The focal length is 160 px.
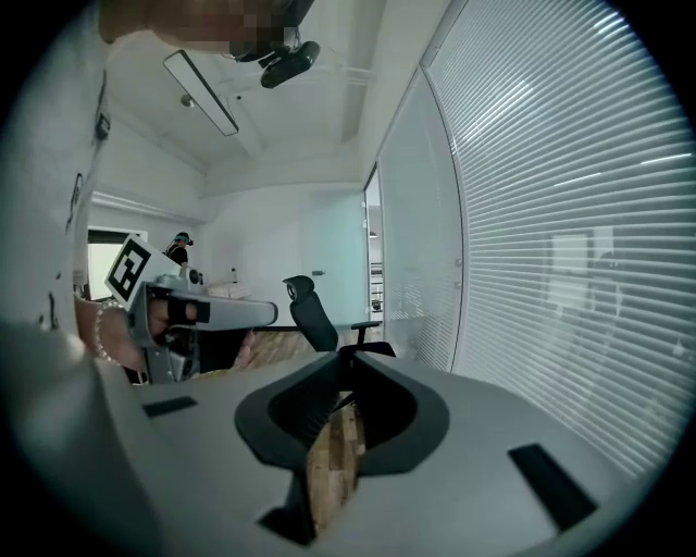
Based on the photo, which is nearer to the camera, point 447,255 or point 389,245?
point 447,255

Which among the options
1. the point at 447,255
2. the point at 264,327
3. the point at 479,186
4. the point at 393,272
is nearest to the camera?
the point at 479,186

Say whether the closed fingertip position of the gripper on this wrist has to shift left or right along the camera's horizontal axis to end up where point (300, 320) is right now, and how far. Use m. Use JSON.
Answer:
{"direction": "left", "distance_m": 0.276}

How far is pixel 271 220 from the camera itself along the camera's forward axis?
2608 millimetres

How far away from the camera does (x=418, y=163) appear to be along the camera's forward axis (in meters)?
0.898

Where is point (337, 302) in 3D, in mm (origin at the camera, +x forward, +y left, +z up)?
(2771, 170, -513)

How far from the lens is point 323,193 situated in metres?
2.631

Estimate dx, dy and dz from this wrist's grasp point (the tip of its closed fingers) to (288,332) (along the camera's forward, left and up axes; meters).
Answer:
(2.710, 1.075, -1.038)

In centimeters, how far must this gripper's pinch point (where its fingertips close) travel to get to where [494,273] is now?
64.0

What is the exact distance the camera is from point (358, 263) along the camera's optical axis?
9.027ft

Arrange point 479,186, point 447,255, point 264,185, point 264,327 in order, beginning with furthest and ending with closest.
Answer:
point 264,327
point 264,185
point 447,255
point 479,186

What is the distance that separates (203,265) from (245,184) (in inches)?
68.72

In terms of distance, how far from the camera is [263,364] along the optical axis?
1.799 metres

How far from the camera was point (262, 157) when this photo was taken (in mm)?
2506

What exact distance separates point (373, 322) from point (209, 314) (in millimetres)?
1440

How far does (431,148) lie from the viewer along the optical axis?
73.5cm

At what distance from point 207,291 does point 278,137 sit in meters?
2.914

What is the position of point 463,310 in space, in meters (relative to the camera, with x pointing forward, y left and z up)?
(0.622, -0.512, -0.165)

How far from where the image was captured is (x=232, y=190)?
2509mm

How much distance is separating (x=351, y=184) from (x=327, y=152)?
78.5 cm

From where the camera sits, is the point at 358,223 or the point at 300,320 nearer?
the point at 300,320

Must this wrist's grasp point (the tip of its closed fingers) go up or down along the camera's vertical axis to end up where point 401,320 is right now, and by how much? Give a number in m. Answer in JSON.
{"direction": "down", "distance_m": 0.353}

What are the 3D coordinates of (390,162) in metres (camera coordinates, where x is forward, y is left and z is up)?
(1.341, -0.408, 1.041)

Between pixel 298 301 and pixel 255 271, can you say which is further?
pixel 255 271

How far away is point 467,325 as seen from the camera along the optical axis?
0.596 meters

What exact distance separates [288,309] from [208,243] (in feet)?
6.694

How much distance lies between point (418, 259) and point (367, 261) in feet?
5.657
